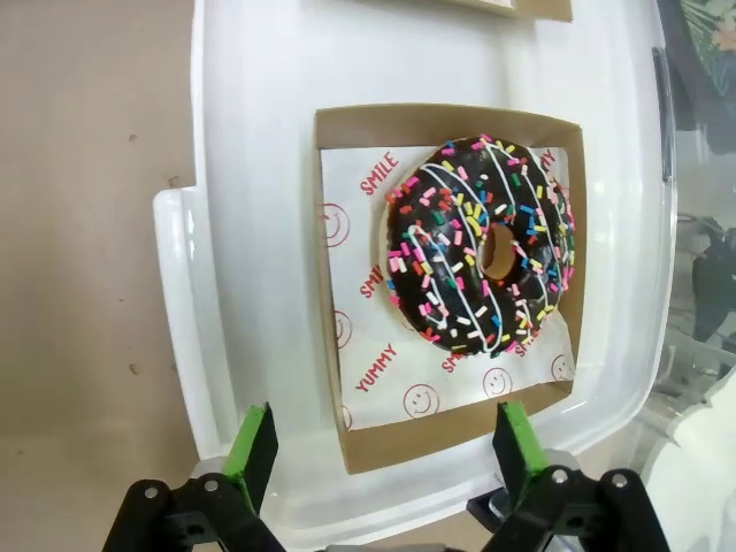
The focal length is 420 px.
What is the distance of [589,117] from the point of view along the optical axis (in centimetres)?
19.7

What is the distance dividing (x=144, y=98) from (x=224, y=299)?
88 millimetres

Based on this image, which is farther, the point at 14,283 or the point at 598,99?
the point at 598,99

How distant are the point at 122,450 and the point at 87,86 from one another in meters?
0.160

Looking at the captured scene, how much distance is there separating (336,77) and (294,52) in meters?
0.020

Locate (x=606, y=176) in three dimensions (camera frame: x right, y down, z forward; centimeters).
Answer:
(14.3, -6.6, 21.0)

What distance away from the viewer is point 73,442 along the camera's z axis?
156 mm

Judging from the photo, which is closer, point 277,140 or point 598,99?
point 277,140

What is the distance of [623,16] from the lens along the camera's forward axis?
19.0cm

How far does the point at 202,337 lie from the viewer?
137 millimetres

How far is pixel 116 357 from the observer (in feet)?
0.510

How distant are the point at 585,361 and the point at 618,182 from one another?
0.113 m

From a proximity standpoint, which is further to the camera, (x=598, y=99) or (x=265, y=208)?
(x=598, y=99)

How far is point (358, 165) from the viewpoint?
6.44 inches

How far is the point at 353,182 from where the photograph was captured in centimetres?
16.4

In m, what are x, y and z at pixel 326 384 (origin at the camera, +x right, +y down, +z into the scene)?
(-0.015, 0.041, 0.178)

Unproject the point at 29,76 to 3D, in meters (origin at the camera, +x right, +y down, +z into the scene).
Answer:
(-0.143, -0.092, 0.121)

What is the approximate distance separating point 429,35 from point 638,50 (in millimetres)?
159

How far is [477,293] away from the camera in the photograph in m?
0.154

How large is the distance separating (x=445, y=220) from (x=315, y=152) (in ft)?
0.180

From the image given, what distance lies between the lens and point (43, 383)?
148mm
